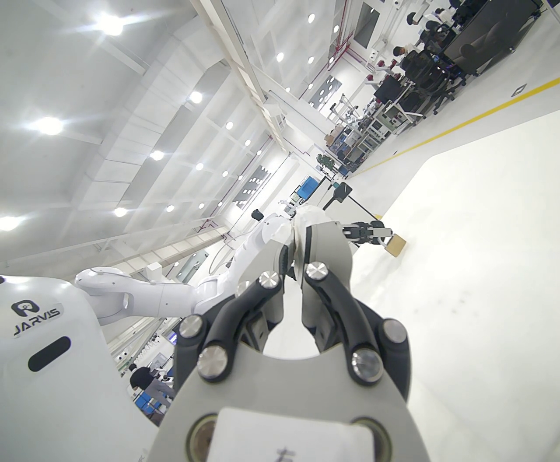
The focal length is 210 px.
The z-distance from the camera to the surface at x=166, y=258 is 19.7 feet.
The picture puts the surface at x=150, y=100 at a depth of 10.1 feet.
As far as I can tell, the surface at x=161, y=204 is 16.8 feet from the camera.
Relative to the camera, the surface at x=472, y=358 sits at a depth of 0.7 feet.
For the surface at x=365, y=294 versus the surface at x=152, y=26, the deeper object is the surface at x=152, y=26.
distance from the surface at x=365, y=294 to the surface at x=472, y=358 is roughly 0.9 feet
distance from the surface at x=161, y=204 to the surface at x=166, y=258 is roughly 5.9 feet
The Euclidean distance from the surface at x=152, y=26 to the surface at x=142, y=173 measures 8.1 feet.
